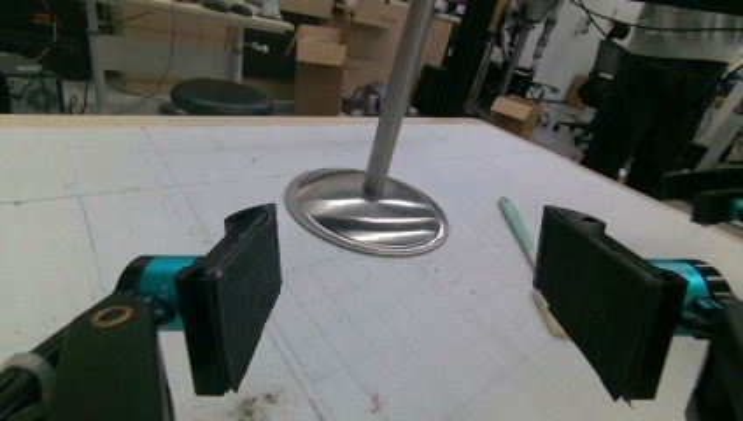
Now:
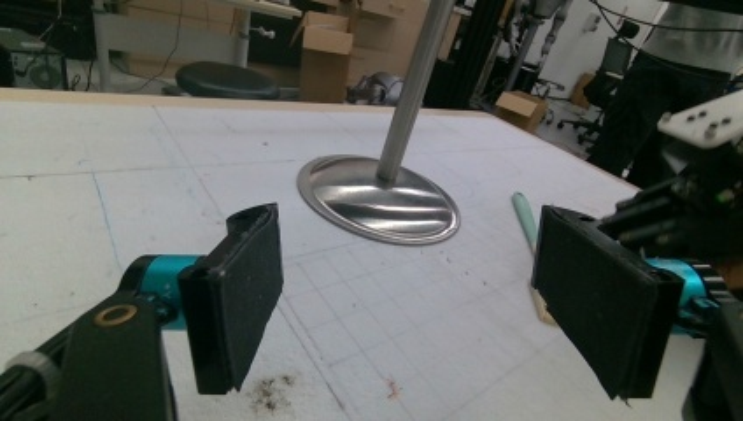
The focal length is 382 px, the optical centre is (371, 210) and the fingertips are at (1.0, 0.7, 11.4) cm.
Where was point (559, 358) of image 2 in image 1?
[546, 365]
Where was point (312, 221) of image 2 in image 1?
[299, 236]
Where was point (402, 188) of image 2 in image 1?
[389, 200]
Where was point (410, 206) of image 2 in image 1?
[397, 217]
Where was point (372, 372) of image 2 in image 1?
[355, 387]
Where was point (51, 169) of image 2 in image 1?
[38, 194]
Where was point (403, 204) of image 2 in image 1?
[390, 215]
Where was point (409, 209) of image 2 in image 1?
[396, 220]
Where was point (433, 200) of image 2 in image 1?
[421, 210]
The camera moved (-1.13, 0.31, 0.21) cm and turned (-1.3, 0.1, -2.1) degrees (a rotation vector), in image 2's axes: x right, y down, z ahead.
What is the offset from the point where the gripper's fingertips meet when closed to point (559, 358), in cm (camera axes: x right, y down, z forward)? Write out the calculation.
In image 1: (546, 365)
Lens distortion: small
With the camera's turn undone = (546, 365) rotated by (1.3, -0.1, 2.1) degrees = (538, 361)
Disparity in x = 538 - 559 = -21 px
Pixels from centre = 538 - 371 = 167 px
Depth = (focal length * move right - pixels from centre * move ahead) / disparity = (382 * (-1.13) - 167 * 0.21) / (-21) = (-431.66 - 35.07) / (-21) = -466.73 / (-21) = 22.2 cm
Right of the camera = (x - centre x) * depth / focal length = (559 - 371) * 22.2 / 382 = 10.9 cm
Down from the camera = (y - centre y) * depth / focal length = (358 - 210) * 22.2 / 382 = 8.6 cm
From the fingertips = (right, down, depth) - fingertips = (10.9, 8.6, 22.2) - (1.0, 0.7, 11.4) = (9.9, 7.9, 10.8) cm
Between the fingers? no
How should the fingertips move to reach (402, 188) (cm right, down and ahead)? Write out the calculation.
In image 1: (389, 200)
Lens distortion: small
With the camera's turn undone = (389, 200) rotated by (1.3, -0.1, 2.1) degrees = (389, 192)
Disparity in x = 389 - 402 = -13 px
Pixels from centre = 389 - 371 = 18 px
Depth = (focal length * move right - pixels from centre * move ahead) / disparity = (382 * (-1.13) - 18 * 0.21) / (-13) = (-431.66 - 3.78) / (-13) = -435.44 / (-13) = 33.5 cm
Right of the camera = (x - centre x) * depth / focal length = (402 - 371) * 33.5 / 382 = 2.7 cm
Down from the camera = (y - centre y) * depth / focal length = (188 - 210) * 33.5 / 382 = -1.9 cm
From the fingertips = (right, down, depth) - fingertips = (2.7, -1.9, 33.5) - (1.0, 0.7, 11.4) = (1.7, -2.6, 22.1) cm
Between the fingers? no
